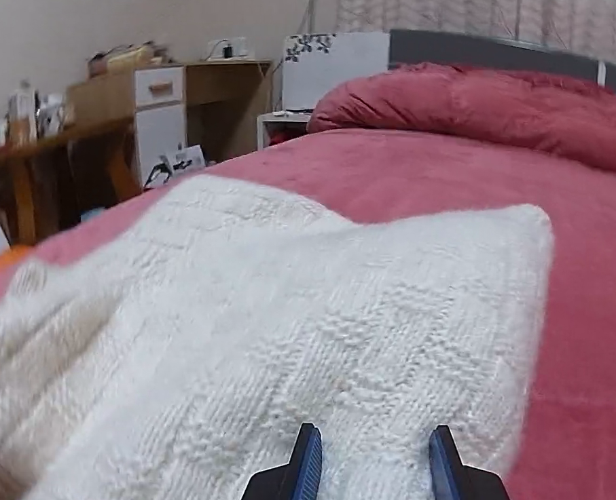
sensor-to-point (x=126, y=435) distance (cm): 11.6
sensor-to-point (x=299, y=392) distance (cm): 12.5
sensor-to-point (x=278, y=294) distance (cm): 17.5
